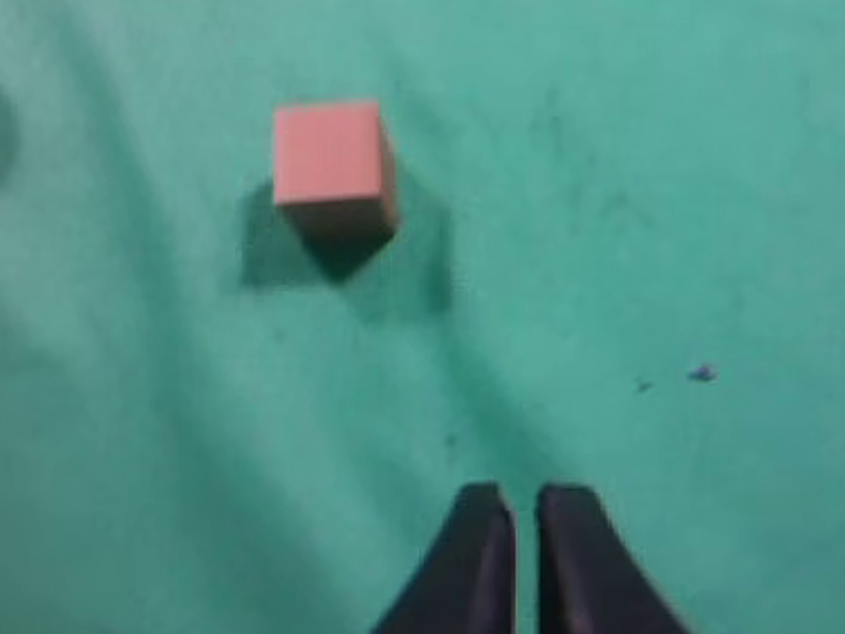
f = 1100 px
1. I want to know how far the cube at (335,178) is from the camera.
31.2 centimetres.
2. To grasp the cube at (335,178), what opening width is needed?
3.4 centimetres.
